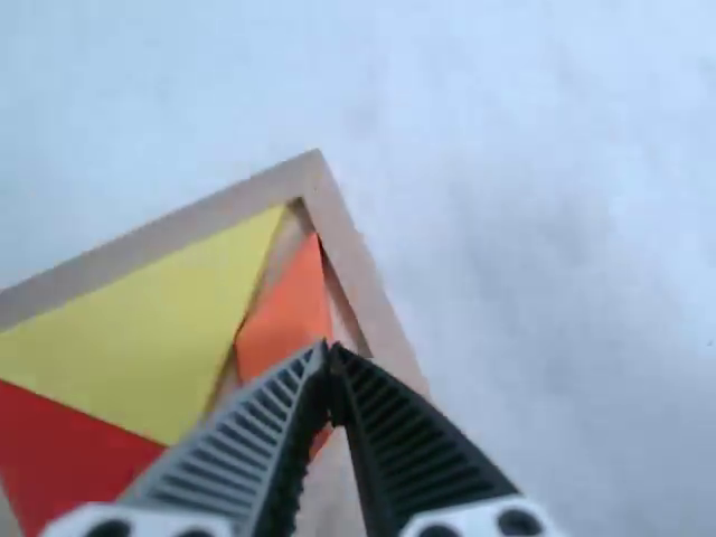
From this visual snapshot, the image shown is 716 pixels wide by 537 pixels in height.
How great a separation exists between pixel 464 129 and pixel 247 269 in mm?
71

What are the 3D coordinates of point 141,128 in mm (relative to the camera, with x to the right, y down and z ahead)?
(-61, -40, 142)

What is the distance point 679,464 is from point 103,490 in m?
0.152

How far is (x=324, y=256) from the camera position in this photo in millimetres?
138

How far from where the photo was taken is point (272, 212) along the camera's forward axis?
0.138m

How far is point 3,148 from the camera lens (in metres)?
0.143

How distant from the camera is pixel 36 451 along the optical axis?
5.26 inches

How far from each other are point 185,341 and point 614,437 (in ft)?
0.386

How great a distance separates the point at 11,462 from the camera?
134mm

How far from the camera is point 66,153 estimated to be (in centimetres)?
14.2

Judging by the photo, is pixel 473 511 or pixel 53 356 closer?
pixel 473 511

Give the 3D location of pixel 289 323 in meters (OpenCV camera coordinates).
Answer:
(-0.018, 0.014, 0.134)

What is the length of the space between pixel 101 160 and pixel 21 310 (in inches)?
1.83

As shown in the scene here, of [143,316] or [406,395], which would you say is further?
[143,316]

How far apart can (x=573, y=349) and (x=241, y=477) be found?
0.095 meters

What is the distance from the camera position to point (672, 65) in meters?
0.138

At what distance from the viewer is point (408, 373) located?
13.7 centimetres

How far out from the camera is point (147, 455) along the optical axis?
133 millimetres

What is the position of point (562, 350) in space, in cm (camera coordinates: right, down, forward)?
(5.5, 2.2, 13.7)

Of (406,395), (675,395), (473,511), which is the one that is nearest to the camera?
(473,511)

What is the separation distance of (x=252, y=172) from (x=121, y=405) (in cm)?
7.1

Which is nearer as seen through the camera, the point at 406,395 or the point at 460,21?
the point at 406,395

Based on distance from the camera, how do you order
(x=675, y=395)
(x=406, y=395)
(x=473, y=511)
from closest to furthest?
1. (x=473, y=511)
2. (x=406, y=395)
3. (x=675, y=395)
